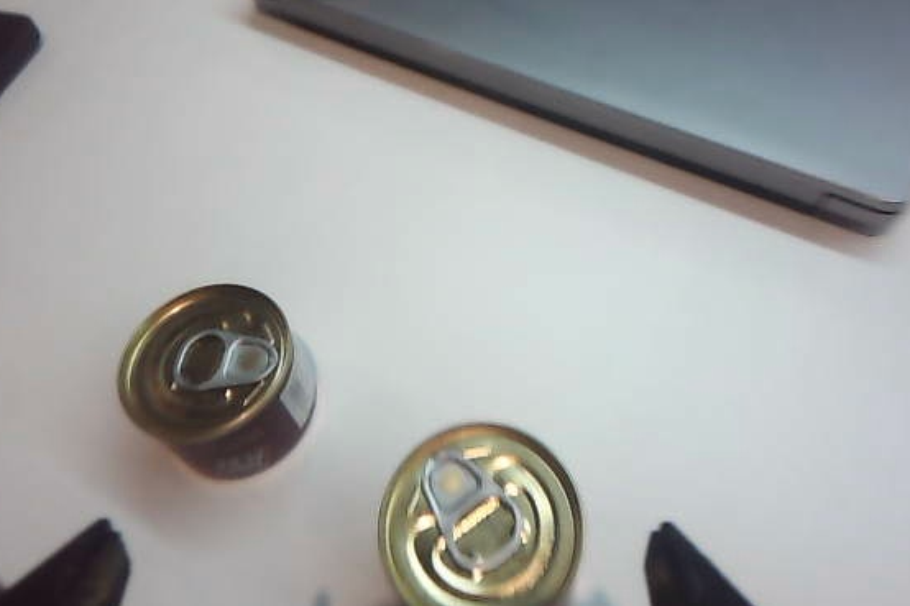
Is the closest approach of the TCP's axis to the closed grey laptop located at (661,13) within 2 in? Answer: Nope.
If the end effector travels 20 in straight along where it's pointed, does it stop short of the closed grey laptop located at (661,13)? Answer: Nope.
